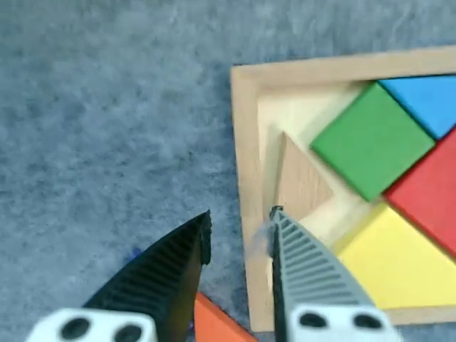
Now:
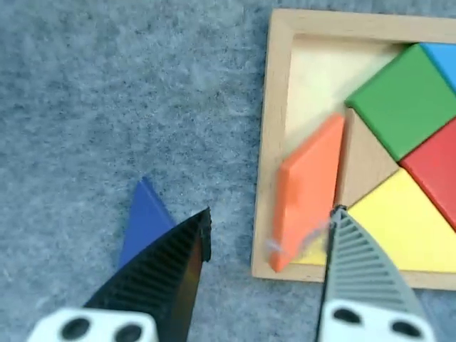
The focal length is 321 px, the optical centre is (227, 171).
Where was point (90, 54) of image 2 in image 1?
[61, 133]
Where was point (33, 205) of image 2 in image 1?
[29, 284]
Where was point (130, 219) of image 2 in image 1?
hidden
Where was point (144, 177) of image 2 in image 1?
[130, 245]
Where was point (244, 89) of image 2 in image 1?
[216, 145]
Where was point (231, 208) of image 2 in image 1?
[222, 263]
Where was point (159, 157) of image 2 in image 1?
[143, 223]
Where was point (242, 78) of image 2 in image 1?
[212, 134]
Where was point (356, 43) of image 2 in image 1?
[320, 86]
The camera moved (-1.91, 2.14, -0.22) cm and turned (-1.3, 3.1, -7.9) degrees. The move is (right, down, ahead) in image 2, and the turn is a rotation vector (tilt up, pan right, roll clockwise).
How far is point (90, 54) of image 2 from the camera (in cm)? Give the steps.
Same point in image 1: (61, 133)
Lens distortion: small
Corrected for the turn = (61, 133) rotated by (1.3, -3.1, 7.9) degrees = (45, 100)
Disparity in y = 100 - 54 = 46 px
Pixels from centre = 100 - 171 = -71 px
Depth = (focal length · move down - pixels from centre · move ahead) / disparity = (321 · 2.14 - (-71) · (-0.22)) / 46 = (686.94 - 15.62) / 46 = 671.32 / 46 = 14.6 cm
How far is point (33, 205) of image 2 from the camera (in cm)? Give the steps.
Same point in image 1: (29, 284)
Lens distortion: small
Corrected for the turn = (29, 284) rotated by (1.3, -3.1, 7.9) degrees = (-8, 250)
Disparity in y = 250 - 205 = 45 px
Pixels from centre = 250 - 171 = 79 px
Depth = (focal length · move down - pixels from centre · move ahead) / disparity = (321 · 2.14 - 79 · (-0.22)) / 45 = (686.94 - (-17.38)) / 45 = 704.32 / 45 = 15.7 cm
